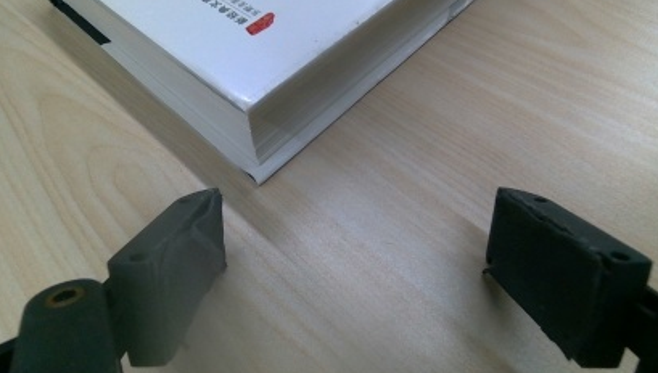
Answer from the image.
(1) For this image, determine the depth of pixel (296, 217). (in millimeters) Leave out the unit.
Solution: 110
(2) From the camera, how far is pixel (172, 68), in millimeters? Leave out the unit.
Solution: 99
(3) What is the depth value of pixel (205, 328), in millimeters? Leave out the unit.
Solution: 94
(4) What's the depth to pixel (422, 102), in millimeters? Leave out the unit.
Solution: 134
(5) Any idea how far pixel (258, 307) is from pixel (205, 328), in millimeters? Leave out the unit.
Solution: 15
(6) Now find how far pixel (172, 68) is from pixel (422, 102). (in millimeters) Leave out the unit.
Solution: 87
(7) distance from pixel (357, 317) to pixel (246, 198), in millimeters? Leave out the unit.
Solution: 50
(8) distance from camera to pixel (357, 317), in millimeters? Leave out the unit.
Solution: 96
